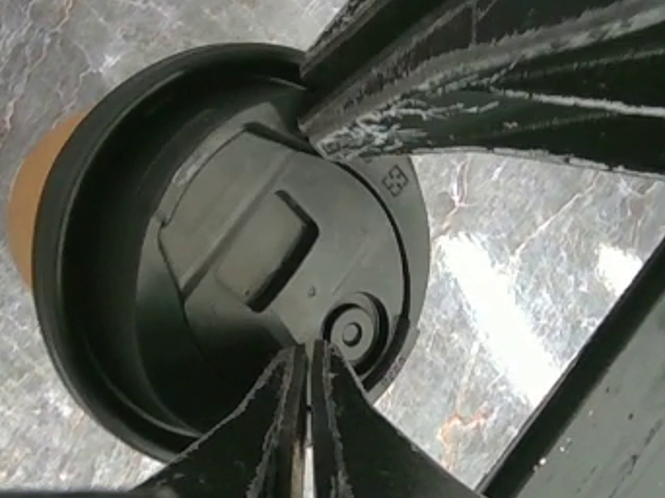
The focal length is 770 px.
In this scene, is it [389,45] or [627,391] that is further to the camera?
[627,391]

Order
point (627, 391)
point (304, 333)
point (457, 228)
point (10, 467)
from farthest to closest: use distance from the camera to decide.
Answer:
point (627, 391) > point (457, 228) > point (10, 467) > point (304, 333)

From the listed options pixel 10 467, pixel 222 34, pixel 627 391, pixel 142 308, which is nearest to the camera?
pixel 142 308

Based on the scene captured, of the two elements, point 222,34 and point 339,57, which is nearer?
point 339,57

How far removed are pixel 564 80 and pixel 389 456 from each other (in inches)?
2.15

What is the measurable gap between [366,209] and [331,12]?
0.135 m

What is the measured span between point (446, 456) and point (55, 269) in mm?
242

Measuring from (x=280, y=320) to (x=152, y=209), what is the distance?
0.035 m

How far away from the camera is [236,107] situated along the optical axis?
13.6 centimetres

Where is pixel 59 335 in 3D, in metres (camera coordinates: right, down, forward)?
(-0.049, 0.015, 0.135)

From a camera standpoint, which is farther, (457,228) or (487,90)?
(457,228)

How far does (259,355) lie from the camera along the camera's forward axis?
0.475 ft

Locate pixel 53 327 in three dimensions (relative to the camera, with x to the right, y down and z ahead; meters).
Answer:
(-0.050, 0.014, 0.135)

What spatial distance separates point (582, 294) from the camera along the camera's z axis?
0.375m

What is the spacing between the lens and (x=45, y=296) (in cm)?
13.4

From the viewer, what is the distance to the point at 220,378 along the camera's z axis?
5.52 inches

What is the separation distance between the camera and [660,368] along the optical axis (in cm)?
42.1

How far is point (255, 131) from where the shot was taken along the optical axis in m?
0.138

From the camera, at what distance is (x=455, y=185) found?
1.030 ft

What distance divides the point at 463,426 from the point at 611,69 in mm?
258

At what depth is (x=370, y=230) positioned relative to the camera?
0.157 metres

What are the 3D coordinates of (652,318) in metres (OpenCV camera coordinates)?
(0.171, 0.037, 0.412)

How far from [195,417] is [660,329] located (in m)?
0.345
